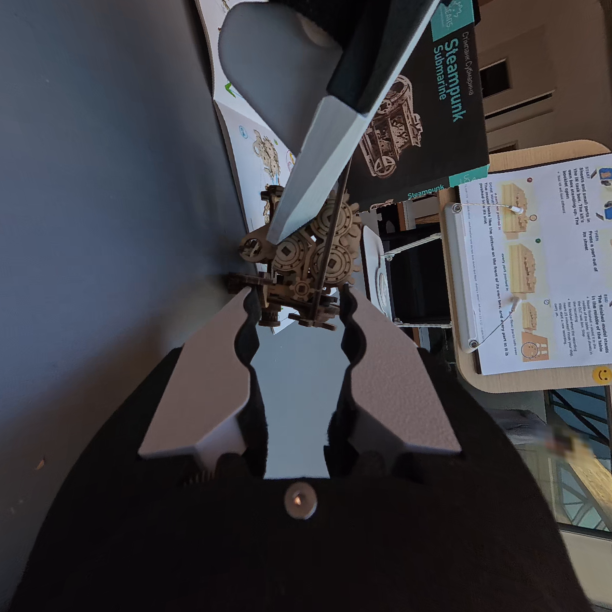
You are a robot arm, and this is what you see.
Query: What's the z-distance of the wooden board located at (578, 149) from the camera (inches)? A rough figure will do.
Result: 15 inches
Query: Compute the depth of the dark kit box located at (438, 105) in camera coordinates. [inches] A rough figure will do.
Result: 12 inches
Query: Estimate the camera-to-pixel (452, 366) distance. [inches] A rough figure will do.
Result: 171 inches
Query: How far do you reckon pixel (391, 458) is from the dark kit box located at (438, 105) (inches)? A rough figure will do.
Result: 15 inches
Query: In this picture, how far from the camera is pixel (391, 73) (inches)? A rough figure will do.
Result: 3 inches
